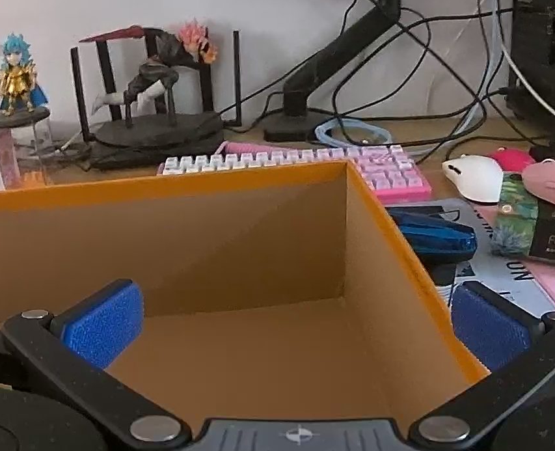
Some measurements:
- camera depth of the surface at (542, 396) (inches): 3
- camera depth of the surface at (459, 378) (inches): 6
- camera depth of the surface at (320, 356) (inches): 12
